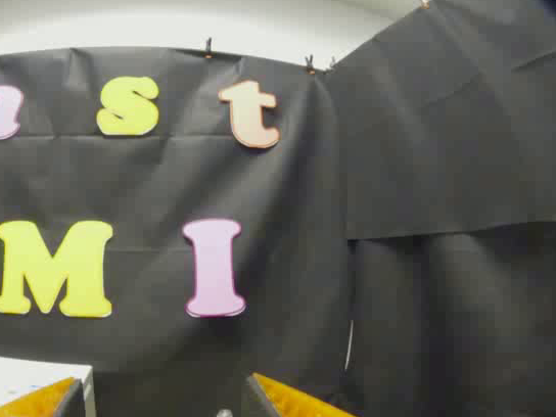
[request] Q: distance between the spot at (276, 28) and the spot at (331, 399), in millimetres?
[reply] 1649
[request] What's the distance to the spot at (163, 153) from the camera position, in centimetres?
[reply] 95.4
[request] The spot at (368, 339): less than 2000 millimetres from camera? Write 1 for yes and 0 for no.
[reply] 1
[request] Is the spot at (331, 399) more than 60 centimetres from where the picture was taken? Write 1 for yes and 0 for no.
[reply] 1
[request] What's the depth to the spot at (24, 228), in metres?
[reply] 0.732
